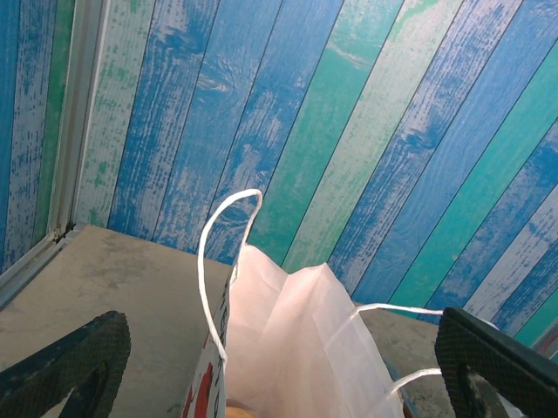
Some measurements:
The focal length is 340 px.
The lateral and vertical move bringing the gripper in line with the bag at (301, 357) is 0.8 inches to the right and 8.9 inches down.
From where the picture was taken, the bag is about 13.9 inches away.
